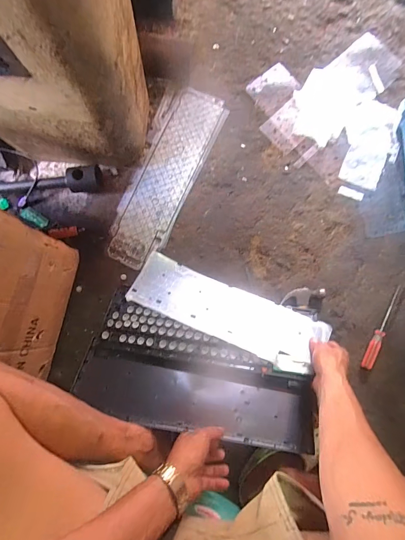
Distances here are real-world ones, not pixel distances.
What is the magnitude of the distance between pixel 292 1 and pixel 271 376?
2.921 ft

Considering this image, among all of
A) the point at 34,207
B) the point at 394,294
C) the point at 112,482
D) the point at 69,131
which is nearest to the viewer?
the point at 112,482

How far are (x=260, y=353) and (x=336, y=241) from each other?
1.057 ft

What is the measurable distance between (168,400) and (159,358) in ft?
0.264

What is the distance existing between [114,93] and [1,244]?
0.963 feet

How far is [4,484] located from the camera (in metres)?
0.329

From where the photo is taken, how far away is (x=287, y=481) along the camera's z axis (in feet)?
1.512

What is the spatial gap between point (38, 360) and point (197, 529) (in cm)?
40.0

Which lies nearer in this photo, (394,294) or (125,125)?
(125,125)

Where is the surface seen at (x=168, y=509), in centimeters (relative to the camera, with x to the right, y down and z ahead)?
(-4.1, 29.4, 38.7)

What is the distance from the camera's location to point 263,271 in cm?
73.3

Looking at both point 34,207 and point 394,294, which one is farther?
point 34,207

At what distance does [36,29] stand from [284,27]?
26.07 inches

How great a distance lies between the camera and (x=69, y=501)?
0.377 meters

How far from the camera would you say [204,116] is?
2.517 ft

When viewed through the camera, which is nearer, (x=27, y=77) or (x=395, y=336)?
(x=27, y=77)

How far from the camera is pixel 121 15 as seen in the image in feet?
1.549

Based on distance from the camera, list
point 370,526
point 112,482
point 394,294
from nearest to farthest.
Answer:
point 370,526, point 112,482, point 394,294

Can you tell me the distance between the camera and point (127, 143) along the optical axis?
66.0 centimetres

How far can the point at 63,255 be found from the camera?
621 millimetres

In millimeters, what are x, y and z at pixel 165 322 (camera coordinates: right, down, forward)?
(-79, 111, 669)

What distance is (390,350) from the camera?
0.692 meters

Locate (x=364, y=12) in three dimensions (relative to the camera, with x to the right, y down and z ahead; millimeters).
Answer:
(403, -638, 784)
